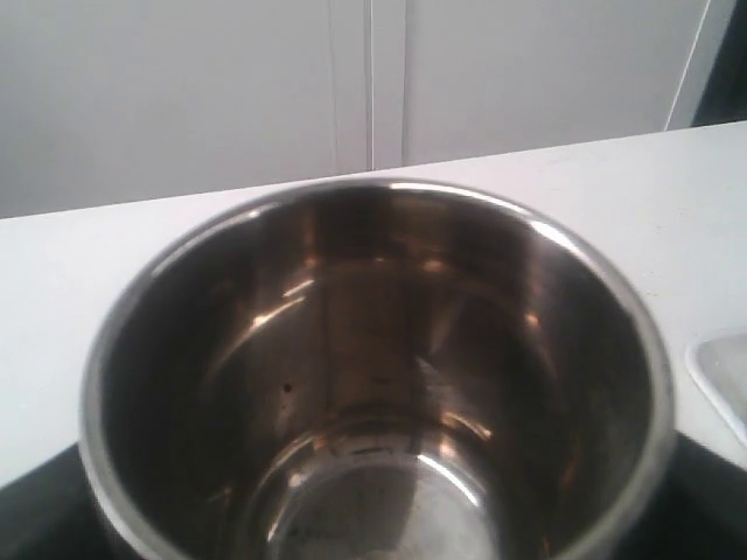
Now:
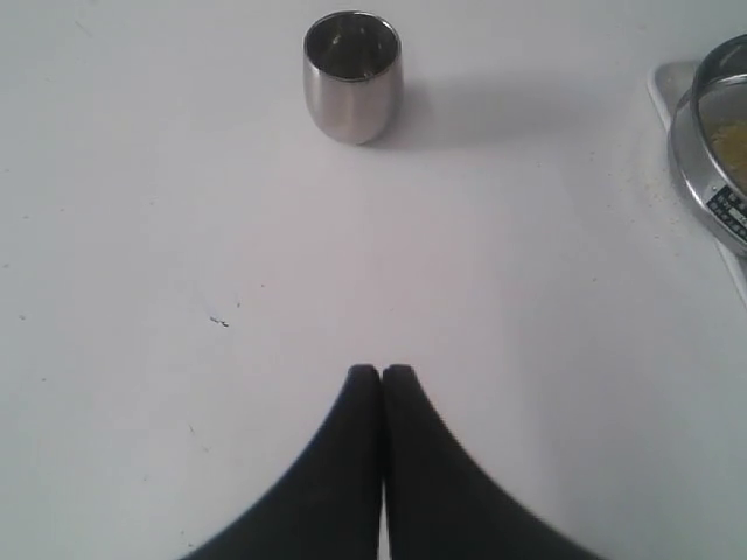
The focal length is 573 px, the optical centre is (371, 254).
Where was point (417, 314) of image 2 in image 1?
out of view
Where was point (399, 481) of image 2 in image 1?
on the gripper
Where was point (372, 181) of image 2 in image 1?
out of view
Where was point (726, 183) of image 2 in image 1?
out of view
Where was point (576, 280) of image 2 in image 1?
out of view
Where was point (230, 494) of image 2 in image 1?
out of view
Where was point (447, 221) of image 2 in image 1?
out of view
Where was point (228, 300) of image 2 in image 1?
out of view
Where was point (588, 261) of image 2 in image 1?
out of view
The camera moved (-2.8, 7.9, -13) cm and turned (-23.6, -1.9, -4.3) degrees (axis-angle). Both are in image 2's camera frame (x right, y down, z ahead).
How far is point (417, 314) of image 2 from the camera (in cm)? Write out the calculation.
Same point in image 1: out of view, so can't triangulate
Estimated depth ≈ 38.6 cm
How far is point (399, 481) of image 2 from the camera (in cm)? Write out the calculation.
Same point in image 1: it moves with the camera, so can't triangulate
Estimated depth ≈ 7.8 cm
